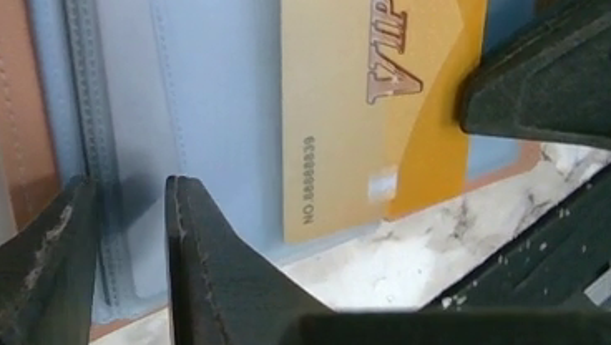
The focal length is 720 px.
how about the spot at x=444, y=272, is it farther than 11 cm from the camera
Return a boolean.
True
